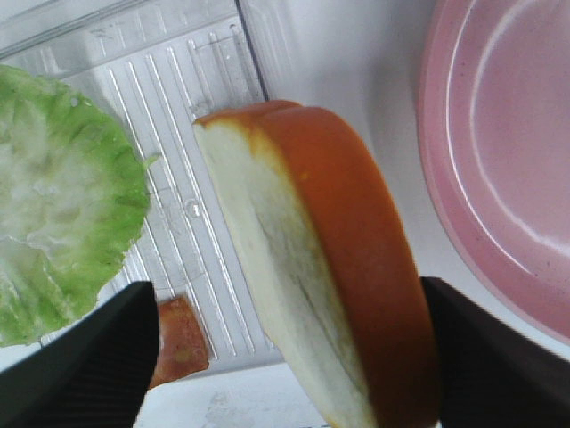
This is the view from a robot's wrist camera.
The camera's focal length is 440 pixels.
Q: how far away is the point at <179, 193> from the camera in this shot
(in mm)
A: Depth: 227 millimeters.
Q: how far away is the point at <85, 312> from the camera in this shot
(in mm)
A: Depth: 211 millimeters.
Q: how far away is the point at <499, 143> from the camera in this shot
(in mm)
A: Depth: 190 millimeters.
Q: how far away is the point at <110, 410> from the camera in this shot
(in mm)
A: Depth: 91 millimeters.
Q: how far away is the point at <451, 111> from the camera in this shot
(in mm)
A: Depth: 189 millimeters.
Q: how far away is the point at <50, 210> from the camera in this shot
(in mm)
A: Depth: 204 millimeters.
